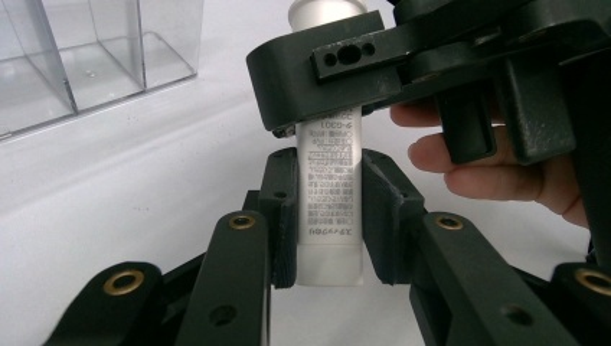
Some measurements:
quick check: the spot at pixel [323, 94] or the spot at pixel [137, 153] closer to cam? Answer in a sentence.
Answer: The closer one is the spot at pixel [323, 94].
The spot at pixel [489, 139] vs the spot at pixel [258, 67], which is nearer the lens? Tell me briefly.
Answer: The spot at pixel [258, 67], it seems.
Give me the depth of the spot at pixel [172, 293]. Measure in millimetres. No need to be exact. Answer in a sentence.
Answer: The spot at pixel [172, 293] sits about 65 mm away.
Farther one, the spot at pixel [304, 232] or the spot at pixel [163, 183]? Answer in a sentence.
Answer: The farther one is the spot at pixel [163, 183].
